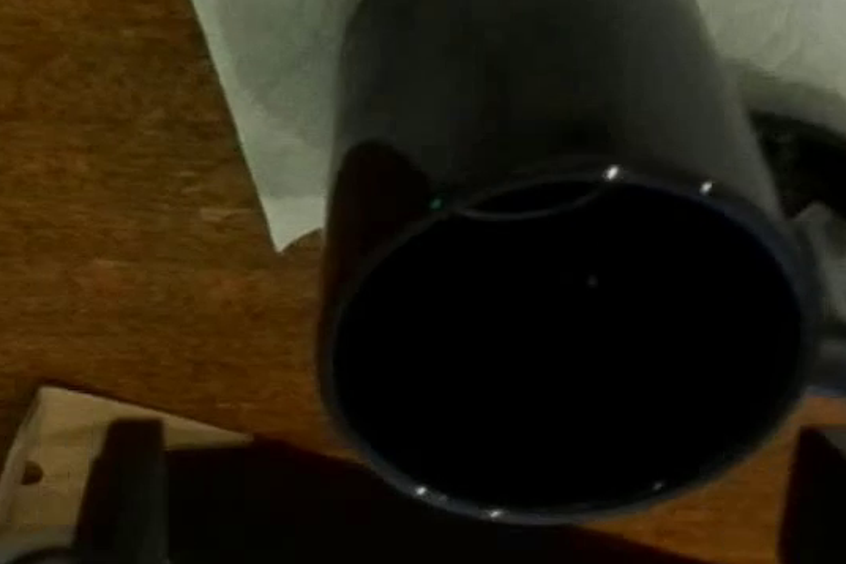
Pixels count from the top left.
Can you estimate how wide the mug seen at (578, 337) actually is?
about 11.1 cm
